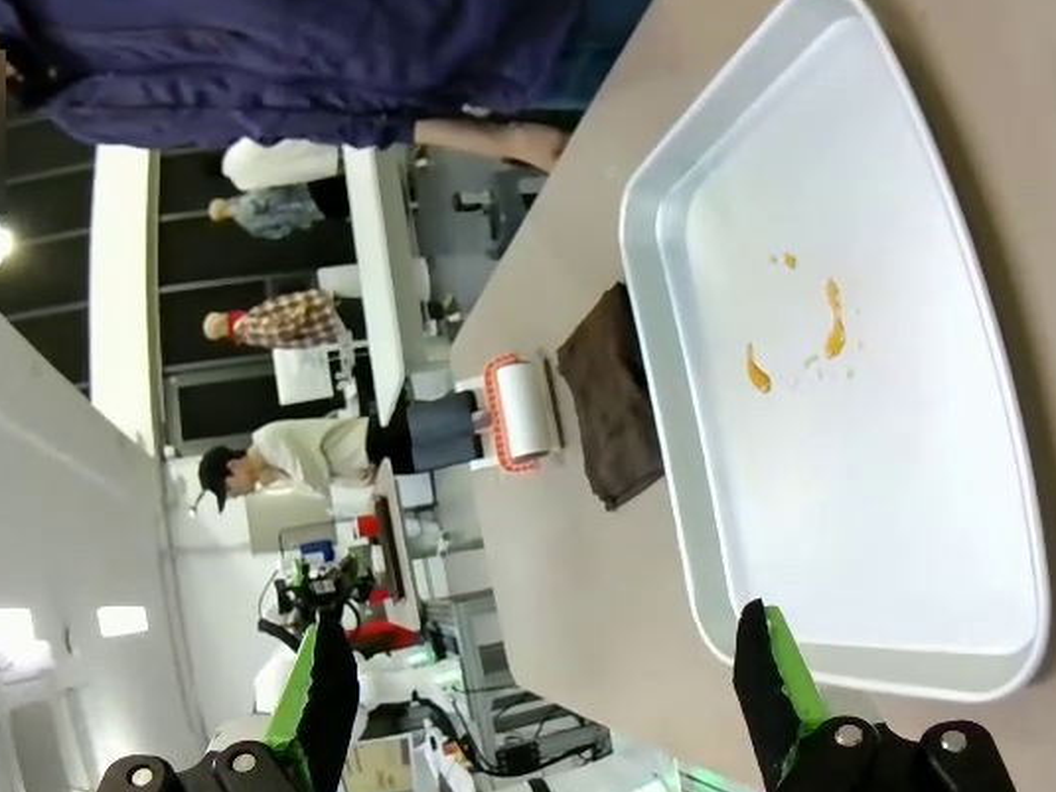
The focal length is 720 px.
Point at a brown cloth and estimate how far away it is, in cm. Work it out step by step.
Location: (601, 356)
Edges: (589, 315), (630, 498)
Size in the image = sqrt((630 - 589)**2 + (498 - 315)**2) = 188 px
Physical size ~ 17.2 cm
Depth = focal length * physical size / size in the image = 720 * 17.2 / 188 = 65.9 cm
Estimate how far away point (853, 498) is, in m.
0.364
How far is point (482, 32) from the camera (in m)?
0.638
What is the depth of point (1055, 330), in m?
0.229
